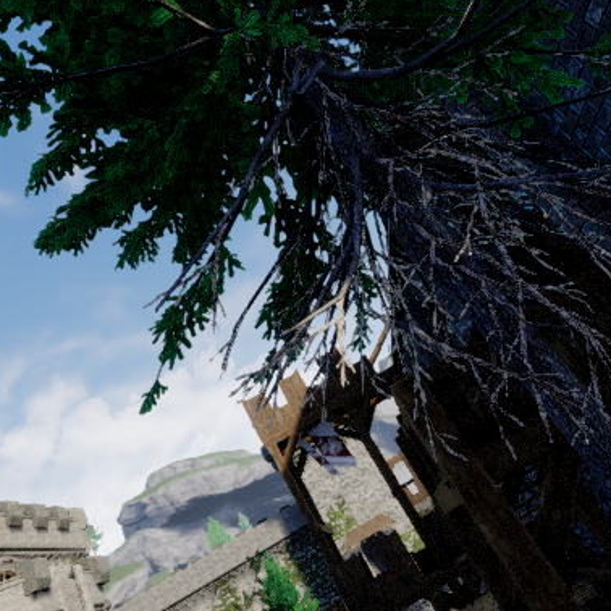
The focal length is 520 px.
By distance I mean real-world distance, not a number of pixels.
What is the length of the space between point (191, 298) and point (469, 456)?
10.7ft

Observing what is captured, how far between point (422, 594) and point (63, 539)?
1324 inches

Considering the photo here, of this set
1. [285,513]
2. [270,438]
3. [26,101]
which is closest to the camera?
[26,101]

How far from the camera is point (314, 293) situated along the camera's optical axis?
371 centimetres

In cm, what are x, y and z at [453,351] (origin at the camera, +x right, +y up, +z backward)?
(78, -25, -276)

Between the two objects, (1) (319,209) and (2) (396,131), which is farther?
(2) (396,131)

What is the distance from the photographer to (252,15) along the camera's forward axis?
9.43ft

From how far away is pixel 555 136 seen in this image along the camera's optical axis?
6.45 metres

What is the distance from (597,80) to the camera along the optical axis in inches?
215

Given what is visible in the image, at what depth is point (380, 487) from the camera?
5328 cm

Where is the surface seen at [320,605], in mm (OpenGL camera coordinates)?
(1536, -30995, -52134)

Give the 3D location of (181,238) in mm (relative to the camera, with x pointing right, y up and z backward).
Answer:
(-1274, 678, -5303)

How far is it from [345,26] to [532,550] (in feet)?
15.5

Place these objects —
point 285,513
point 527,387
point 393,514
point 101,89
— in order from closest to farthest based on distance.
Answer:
point 527,387 → point 101,89 → point 393,514 → point 285,513

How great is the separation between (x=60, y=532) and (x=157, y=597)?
19.1m

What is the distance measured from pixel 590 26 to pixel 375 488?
2087 inches

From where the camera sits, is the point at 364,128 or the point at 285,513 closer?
the point at 364,128

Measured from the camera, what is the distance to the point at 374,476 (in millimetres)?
53865

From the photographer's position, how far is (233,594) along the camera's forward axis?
53926 mm

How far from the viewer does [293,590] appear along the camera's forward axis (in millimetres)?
35390

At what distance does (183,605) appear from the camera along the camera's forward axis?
54249 millimetres

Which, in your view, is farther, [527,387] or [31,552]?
[31,552]

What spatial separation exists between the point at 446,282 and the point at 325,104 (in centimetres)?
145
